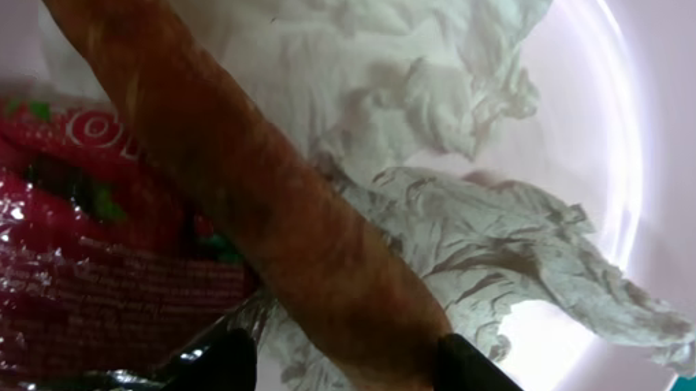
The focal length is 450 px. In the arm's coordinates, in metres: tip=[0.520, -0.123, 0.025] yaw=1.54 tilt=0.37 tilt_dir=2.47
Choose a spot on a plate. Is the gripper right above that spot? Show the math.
Plate: pixel (628, 144)
Spot straight below the gripper: (341, 352)
Offset right in the picture ~ 0.082 m
Offset up in the picture ~ 0.045 m
Picture right, in the arm's axes = (cos(yaw), sin(yaw)) = (cos(1.54), sin(1.54)) = (0.031, 1.000)
Picture up, in the arm's axes = (-sin(yaw), cos(yaw)) = (-1.000, 0.031)
Move = offset right * picture right + offset up * picture up = 0.082 * (0.031, 1.000) + 0.045 * (-1.000, 0.031) = (-0.042, 0.083) m
Target = tip + move = (0.520, -0.123) + (-0.042, 0.083) = (0.478, -0.040) m
Distance to move = sqrt((-0.042)**2 + 0.083**2) = 0.093 m
Lined up (within 0.02 m)? 0.093 >= 0.02, so no
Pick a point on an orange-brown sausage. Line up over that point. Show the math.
Orange-brown sausage: pixel (364, 308)
Spot straight below the gripper: (341, 352)
Offset right in the picture ~ 0.004 m
Offset up in the picture ~ 0.013 m
Picture right, in the arm's axes = (cos(yaw), sin(yaw)) = (cos(1.54), sin(1.54)) = (0.031, 1.000)
Picture up, in the arm's axes = (-sin(yaw), cos(yaw)) = (-1.000, 0.031)
Move = offset right * picture right + offset up * picture up = 0.004 * (0.031, 1.000) + 0.013 * (-1.000, 0.031) = (-0.013, 0.004) m
Target = tip + move = (0.520, -0.123) + (-0.013, 0.004) = (0.507, -0.119) m
Distance to move = sqrt((-0.013)**2 + 0.004**2) = 0.014 m
Lined up before moving (within 0.02 m)? 0.014 < 0.02, so yes
